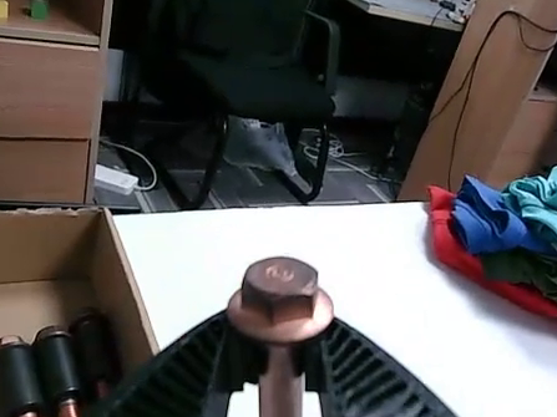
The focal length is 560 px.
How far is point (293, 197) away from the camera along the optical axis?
2134mm

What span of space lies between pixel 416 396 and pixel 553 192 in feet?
1.392

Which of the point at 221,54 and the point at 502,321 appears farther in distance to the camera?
the point at 221,54

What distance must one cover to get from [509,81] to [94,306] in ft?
5.882

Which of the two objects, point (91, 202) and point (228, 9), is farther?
point (228, 9)

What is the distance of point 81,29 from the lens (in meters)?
1.098

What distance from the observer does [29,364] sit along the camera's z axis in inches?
10.63

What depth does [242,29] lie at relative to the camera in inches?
75.61

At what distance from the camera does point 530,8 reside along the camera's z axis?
1731mm

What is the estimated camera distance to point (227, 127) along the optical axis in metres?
1.767

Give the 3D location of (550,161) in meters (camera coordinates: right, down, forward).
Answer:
(1.012, -0.176, 2.063)

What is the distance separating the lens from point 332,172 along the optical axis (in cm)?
247.6

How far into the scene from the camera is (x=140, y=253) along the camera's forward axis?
15.60 inches

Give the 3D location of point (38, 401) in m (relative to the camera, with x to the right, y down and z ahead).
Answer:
(-0.108, 0.087, 0.257)

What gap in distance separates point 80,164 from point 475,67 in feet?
4.556

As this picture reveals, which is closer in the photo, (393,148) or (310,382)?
(310,382)

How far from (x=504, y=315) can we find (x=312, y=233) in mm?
168
